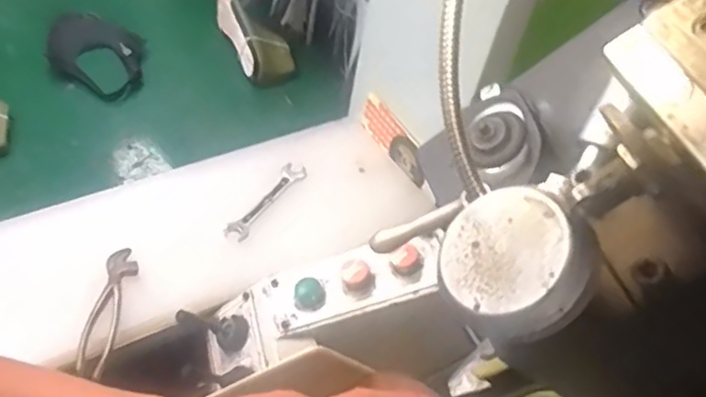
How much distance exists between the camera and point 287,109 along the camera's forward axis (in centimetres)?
115.8

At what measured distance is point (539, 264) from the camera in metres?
0.200

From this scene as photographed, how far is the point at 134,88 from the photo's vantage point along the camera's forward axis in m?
1.127

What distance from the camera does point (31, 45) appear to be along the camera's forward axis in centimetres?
114.4

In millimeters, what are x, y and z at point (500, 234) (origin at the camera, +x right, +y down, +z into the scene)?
(45, 11, 212)

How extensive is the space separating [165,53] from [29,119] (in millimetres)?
282

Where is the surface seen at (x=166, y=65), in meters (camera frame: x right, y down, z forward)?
(-0.348, -0.247, 1.181)

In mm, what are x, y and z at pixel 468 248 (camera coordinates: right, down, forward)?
(36, 16, 216)

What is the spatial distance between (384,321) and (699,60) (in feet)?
1.940

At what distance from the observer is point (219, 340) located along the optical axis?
784mm

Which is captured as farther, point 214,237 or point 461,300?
point 214,237

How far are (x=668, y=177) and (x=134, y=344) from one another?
28.17 inches

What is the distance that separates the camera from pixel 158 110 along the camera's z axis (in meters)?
1.101

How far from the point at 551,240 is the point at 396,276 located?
1.897ft

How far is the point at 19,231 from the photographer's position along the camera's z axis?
85.3 cm

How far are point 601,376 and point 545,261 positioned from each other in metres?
0.111

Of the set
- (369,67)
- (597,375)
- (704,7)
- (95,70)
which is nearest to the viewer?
(704,7)

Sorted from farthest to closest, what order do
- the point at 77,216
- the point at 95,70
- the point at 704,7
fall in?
the point at 95,70 > the point at 77,216 > the point at 704,7

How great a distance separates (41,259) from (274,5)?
2.010 feet

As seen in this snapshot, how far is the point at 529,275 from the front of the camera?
0.201 metres

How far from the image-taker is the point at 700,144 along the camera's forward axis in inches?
7.10

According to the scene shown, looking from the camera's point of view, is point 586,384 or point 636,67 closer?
point 636,67
